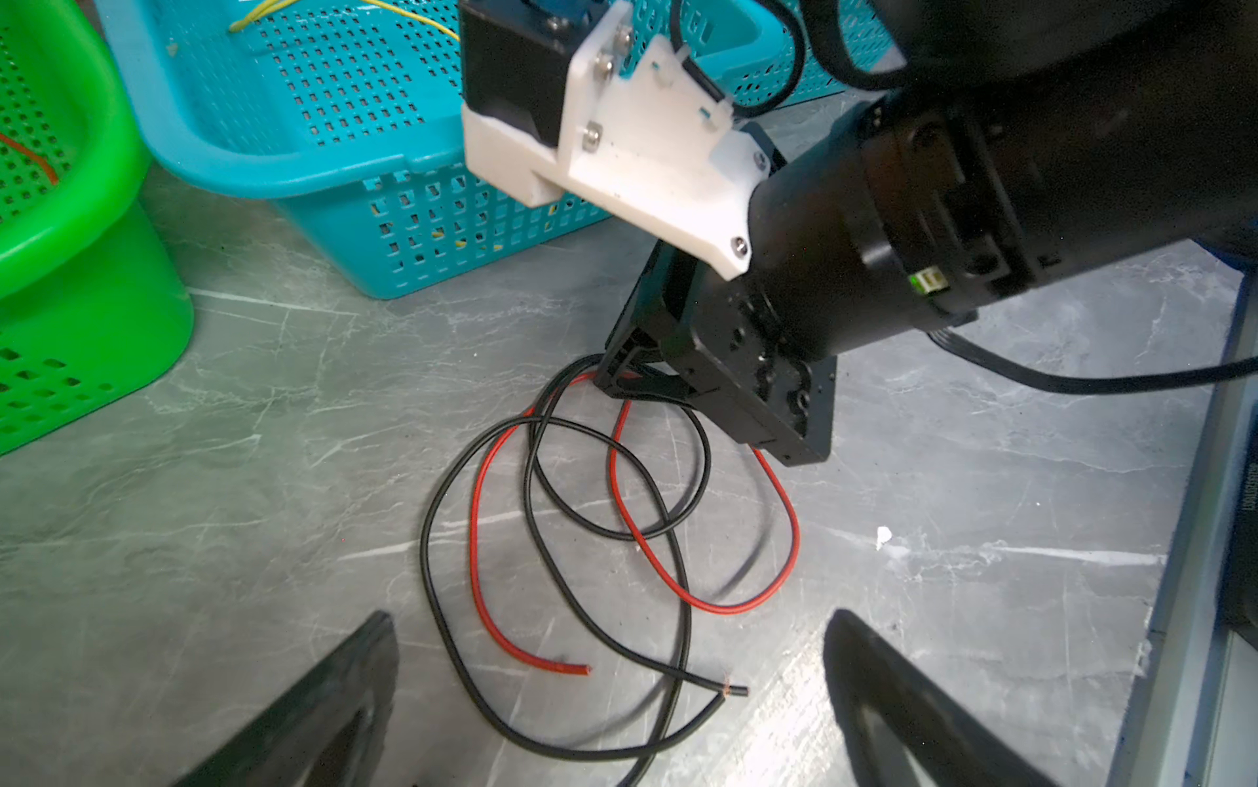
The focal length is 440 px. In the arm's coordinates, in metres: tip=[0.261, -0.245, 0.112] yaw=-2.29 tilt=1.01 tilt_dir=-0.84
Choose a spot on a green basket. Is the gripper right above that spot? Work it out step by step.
Green basket: at (94, 299)
Where the gripper would land: (574, 647)
Error right in the image ~ -0.173 m
Error up in the image ~ 0.096 m
Image right, in the arm's axes = (cos(yaw), sin(yaw)) = (cos(-2.29), sin(-2.29)) = (-0.659, -0.752)
Image up, in the arm's axes = (-sin(yaw), cos(yaw)) = (0.752, -0.659)
Move = error right * image right + error up * image up = -0.173 * (-0.659, -0.752) + 0.096 * (0.752, -0.659) = (0.186, 0.067) m
New position = tip + move = (0.261, -0.245) + (0.186, 0.067) = (0.447, -0.178) m
Length of the move = sqrt(0.186**2 + 0.067**2) = 0.198 m
Lined up (within 0.02 m)? 0.198 >= 0.02, so no
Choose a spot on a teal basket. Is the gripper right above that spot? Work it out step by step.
Teal basket: at (303, 113)
Where the gripper would land: (574, 647)
Error right in the image ~ -0.188 m
Error up in the image ~ 0.283 m
Image right, in the arm's axes = (cos(yaw), sin(yaw)) = (cos(-2.29), sin(-2.29)) = (-0.659, -0.752)
Image up, in the arm's axes = (-sin(yaw), cos(yaw)) = (0.752, -0.659)
Move = error right * image right + error up * image up = -0.188 * (-0.659, -0.752) + 0.283 * (0.752, -0.659) = (0.337, -0.045) m
New position = tip + move = (0.261, -0.245) + (0.337, -0.045) = (0.598, -0.290) m
Length of the move = sqrt(0.337**2 + (-0.045)**2) = 0.340 m
Lined up (within 0.02 m)? 0.340 >= 0.02, so no
